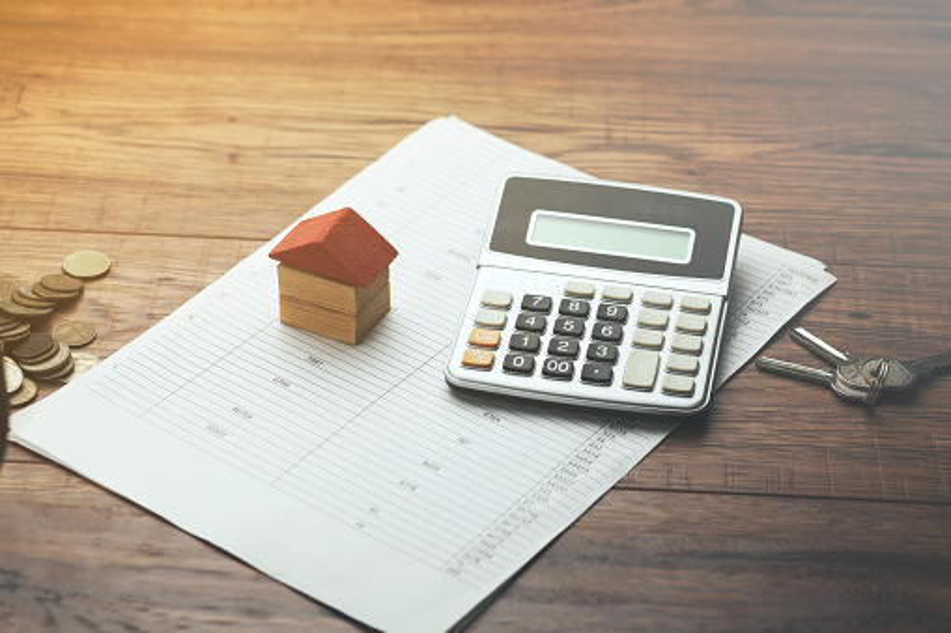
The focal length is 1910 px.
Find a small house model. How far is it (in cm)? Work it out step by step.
Position in the image: (335, 275)
Edge pixels: (331, 211), (337, 338)
Span in the image = sqrt((337 - 331)^2 + (338 - 211)^2) = 127 px
True span ≈ 5.0 cm
Distance from the camera = focal length * true span / span in the image = 1910 * 5.0 / 127 = 75.2 cm
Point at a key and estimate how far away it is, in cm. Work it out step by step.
Position in the image: (817, 378)
Edge pixels: (757, 359), (877, 398)
Span in the image = sqrt((877 - 757)^2 + (398 - 359)^2) = 126 px
True span ≈ 5.0 cm
Distance from the camera = focal length * true span / span in the image = 1910 * 5.0 / 126 = 75.8 cm
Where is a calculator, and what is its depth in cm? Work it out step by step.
Position in the image: (598, 295)
Edge pixels: (460, 325), (733, 266)
Span in the image = sqrt((733 - 460)^2 + (325 - 266)^2) = 279 px
True span ≈ 11.2 cm
Distance from the camera = focal length * true span / span in the image = 1910 * 11.2 / 279 = 76.7 cm
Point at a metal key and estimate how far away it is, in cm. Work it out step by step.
Position in the image: (836, 378)
Edge pixels: (759, 359), (880, 389)
Span in the image = sqrt((880 - 759)^2 + (389 - 359)^2) = 125 px
True span ≈ 4.9 cm
Distance from the camera = focal length * true span / span in the image = 1910 * 4.9 / 125 = 74.9 cm
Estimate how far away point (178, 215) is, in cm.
83.6
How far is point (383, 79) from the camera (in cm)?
93.1
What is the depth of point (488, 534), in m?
0.692
